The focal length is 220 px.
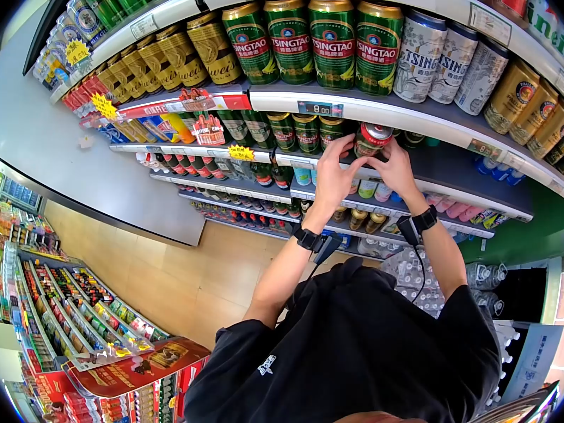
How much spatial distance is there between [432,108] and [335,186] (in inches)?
9.52

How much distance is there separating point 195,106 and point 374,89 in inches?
14.14

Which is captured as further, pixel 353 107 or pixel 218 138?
pixel 218 138

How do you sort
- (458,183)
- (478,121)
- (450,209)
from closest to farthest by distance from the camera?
1. (478,121)
2. (458,183)
3. (450,209)

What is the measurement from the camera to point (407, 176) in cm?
39.6

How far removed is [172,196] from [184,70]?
1.240m

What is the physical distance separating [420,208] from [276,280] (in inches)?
13.24

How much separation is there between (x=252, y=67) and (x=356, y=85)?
178mm

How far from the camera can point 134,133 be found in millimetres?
654

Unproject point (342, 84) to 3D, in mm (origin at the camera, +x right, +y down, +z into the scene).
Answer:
(99, -209, 307)

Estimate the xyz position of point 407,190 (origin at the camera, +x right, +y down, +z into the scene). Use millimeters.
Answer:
(260, -44, 399)

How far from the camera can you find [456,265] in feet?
1.119

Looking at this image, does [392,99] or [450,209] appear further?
[450,209]

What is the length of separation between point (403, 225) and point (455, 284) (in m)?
0.183

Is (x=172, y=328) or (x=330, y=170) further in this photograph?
(x=172, y=328)

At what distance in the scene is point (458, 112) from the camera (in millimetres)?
274

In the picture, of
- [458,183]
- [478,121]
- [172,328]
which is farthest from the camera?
[172,328]

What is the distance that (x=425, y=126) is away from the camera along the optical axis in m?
0.281

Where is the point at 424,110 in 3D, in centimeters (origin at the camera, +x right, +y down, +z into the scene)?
(24.4, -17.4, 28.6)

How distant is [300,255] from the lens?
0.427 metres

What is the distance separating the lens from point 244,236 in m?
1.783

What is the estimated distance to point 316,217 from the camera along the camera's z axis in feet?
1.388

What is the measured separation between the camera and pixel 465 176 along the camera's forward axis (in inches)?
16.82
